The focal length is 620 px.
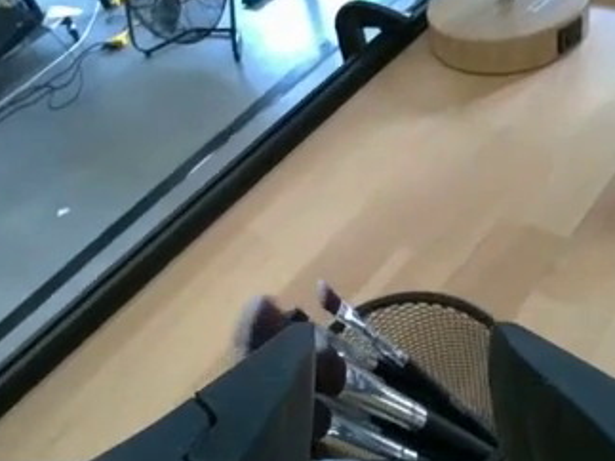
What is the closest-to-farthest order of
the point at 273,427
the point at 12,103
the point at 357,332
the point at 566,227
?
the point at 273,427
the point at 357,332
the point at 566,227
the point at 12,103

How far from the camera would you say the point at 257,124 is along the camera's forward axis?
2.403 m

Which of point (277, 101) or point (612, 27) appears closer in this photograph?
point (612, 27)

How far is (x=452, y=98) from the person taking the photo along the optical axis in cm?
52.1

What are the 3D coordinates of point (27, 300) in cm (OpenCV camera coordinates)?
(-89.7, 22.4, 201.0)

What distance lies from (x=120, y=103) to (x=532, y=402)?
294.6 centimetres

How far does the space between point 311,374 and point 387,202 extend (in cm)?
36.2

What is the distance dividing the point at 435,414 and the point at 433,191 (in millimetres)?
228

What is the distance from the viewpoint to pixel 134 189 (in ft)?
7.571

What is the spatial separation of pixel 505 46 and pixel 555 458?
1.591 ft

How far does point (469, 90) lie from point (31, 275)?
76.40 inches

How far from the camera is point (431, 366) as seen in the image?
27.2 cm

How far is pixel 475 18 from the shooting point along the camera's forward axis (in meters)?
0.537

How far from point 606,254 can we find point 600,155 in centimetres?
9.4

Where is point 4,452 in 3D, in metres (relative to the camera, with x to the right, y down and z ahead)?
(-0.189, 0.139, 0.388)

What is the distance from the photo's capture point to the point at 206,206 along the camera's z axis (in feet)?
1.600

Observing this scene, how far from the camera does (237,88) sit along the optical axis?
265.4cm

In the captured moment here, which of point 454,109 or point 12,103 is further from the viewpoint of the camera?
point 12,103

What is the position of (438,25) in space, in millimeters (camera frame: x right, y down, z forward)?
(116, -180, 544)

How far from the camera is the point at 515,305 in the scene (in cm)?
35.9

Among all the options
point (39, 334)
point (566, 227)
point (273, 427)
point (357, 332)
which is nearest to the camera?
point (273, 427)

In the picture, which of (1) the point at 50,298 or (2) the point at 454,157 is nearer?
(2) the point at 454,157

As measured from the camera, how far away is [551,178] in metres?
0.423
